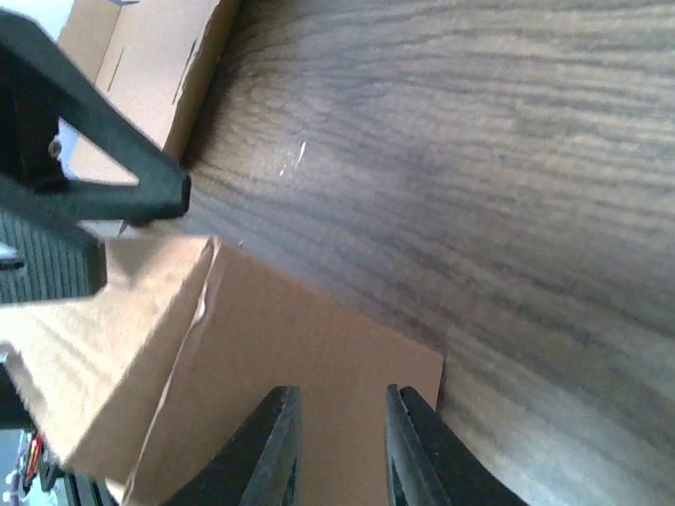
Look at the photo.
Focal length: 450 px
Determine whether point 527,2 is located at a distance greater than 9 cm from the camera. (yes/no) Yes.
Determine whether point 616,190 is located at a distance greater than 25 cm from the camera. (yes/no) No.
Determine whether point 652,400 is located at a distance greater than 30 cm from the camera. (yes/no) No.
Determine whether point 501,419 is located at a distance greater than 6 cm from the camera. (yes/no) Yes.
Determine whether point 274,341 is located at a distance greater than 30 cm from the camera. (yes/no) No.
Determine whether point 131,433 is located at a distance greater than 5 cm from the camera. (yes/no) Yes.
